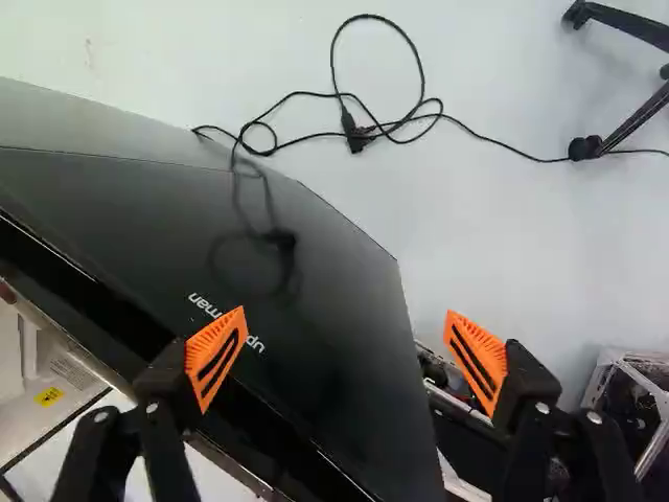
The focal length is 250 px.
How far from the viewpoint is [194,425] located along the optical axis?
119 millimetres

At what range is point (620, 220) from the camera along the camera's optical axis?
0.800 m

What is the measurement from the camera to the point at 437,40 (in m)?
0.739

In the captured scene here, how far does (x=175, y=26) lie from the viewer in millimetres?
821

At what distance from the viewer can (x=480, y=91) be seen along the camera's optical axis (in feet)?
2.494

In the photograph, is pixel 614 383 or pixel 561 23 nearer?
pixel 561 23

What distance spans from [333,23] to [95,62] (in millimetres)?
908

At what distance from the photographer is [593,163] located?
0.771 m

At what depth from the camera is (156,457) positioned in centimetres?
8.6

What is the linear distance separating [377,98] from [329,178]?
29.2 cm

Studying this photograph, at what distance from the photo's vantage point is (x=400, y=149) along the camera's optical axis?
32.78 inches

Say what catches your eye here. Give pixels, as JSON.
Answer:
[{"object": "open door", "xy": [314, 303]}]

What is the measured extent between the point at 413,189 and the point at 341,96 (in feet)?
1.267

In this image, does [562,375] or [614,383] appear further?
[562,375]

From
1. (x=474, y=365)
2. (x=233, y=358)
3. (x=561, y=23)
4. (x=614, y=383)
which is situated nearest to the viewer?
(x=474, y=365)

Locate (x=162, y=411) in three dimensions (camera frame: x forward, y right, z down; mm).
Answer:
(101, -75, 62)

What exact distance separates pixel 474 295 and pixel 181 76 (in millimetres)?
1312

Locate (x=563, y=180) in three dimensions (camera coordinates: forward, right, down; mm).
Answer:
(794, 709, -263)
